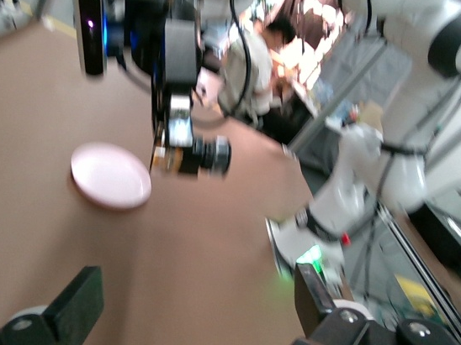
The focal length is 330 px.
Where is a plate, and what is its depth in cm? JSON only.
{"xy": [111, 176], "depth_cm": 76.5}
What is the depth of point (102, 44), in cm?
35.8
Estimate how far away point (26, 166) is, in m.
0.670
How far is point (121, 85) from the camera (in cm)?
119.4
